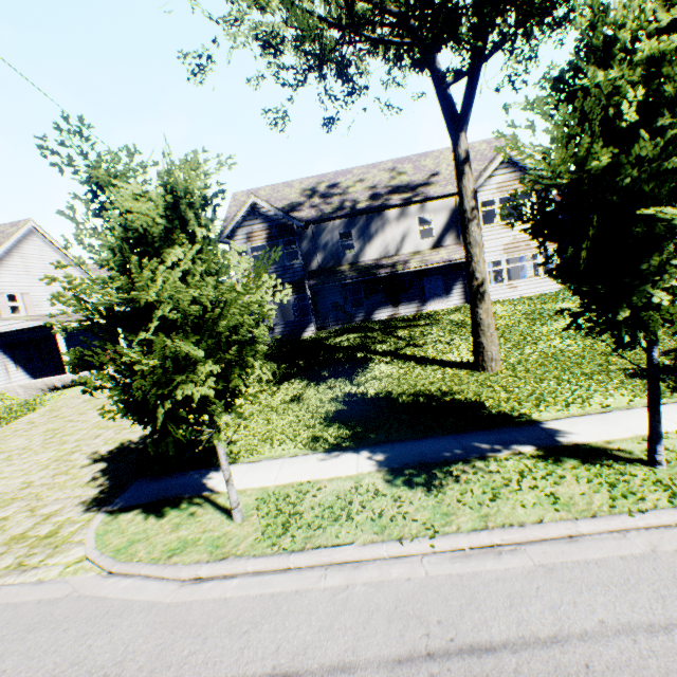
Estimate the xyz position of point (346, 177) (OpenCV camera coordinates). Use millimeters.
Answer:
(583, -11847, 24859)

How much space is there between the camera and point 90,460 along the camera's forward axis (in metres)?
10.1

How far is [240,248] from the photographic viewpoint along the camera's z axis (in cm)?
531

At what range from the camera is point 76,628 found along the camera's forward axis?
4438 mm

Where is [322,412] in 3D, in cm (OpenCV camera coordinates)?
(-50, 225, 1034)

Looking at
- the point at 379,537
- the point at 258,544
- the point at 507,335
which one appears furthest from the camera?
the point at 507,335

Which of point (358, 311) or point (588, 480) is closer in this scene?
point (588, 480)

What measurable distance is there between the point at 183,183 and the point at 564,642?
684cm

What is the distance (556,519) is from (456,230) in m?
19.4

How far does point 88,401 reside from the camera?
16312 mm

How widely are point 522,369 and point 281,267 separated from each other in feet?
49.0

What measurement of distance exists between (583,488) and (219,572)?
5.64 m

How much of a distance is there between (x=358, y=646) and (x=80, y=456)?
10667mm

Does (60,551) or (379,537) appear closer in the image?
(379,537)

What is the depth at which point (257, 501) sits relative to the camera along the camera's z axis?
6.34m

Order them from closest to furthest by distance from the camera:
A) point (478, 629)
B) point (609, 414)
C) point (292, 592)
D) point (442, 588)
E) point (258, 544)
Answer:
1. point (478, 629)
2. point (442, 588)
3. point (292, 592)
4. point (258, 544)
5. point (609, 414)

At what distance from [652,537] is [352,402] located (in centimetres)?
724

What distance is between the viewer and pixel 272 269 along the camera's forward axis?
21.0 m

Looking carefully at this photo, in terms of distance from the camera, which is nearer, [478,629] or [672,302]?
[478,629]

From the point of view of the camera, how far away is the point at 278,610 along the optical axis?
166 inches

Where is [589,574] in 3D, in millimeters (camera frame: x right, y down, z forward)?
(2931, 2758, 3949)

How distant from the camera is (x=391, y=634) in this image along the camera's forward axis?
12.1ft

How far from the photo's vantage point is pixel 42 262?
2509cm
